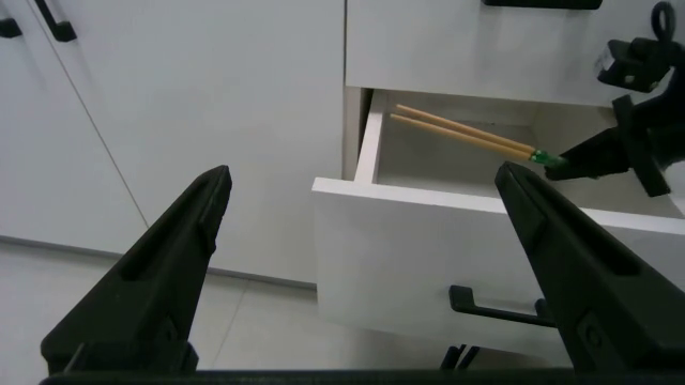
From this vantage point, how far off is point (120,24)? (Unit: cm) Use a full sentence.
The range from the camera to point (120,24) is 40.3 cm.
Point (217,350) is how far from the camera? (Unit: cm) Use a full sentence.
The distance from the camera to point (217,350) is 66.4 cm.
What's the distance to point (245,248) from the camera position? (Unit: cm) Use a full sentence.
The picture puts point (245,248) at a depth of 63.8 cm.
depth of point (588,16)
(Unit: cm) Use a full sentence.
Point (588,16) lies at roughly 33.2 cm from the camera.
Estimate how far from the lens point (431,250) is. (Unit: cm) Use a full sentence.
Point (431,250) is at a depth of 29.6 cm.
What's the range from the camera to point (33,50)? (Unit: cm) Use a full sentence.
Point (33,50) lies at roughly 44.5 cm from the camera.
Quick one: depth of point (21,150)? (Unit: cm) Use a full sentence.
The depth of point (21,150) is 56.9 cm.
